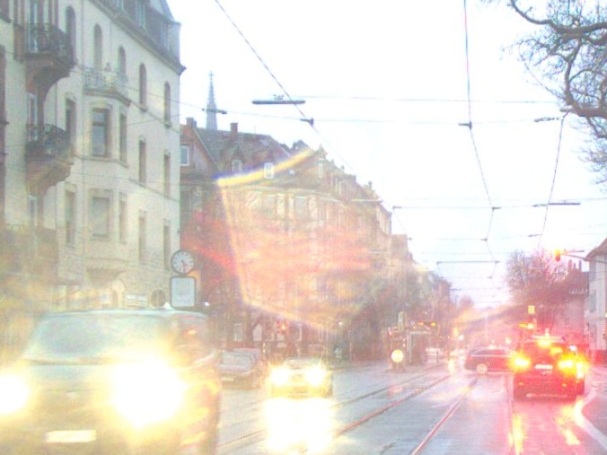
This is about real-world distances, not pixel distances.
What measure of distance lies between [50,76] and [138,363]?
40.0m

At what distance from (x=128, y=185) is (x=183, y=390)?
45673 mm

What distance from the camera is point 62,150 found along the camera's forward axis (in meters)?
55.7

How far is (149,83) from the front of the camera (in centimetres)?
7169

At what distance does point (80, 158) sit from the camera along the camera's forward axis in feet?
197

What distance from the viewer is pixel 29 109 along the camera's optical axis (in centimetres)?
5423

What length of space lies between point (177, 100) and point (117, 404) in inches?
2401

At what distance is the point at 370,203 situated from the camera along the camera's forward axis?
76630mm

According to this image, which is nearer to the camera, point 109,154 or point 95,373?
point 95,373

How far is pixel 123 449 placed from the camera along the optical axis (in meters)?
17.4

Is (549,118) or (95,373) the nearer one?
(95,373)

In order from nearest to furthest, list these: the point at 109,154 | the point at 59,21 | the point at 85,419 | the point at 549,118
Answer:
the point at 85,419 → the point at 549,118 → the point at 59,21 → the point at 109,154

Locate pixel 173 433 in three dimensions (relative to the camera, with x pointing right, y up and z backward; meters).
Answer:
(-1.52, -2.32, -17.47)

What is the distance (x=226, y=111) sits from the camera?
28.7 meters

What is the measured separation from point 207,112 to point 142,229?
42.7 meters

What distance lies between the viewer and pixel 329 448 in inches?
857

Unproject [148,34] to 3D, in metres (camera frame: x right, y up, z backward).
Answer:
(-7.29, 8.78, -72.76)

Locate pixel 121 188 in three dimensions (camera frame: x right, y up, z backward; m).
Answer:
(-7.37, 1.48, -62.18)

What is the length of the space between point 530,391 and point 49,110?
2290 cm

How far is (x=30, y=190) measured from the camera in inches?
2120

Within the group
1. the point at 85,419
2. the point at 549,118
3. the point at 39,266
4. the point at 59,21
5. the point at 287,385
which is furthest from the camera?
the point at 59,21

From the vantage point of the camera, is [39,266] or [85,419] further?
[39,266]

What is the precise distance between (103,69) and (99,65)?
216 centimetres
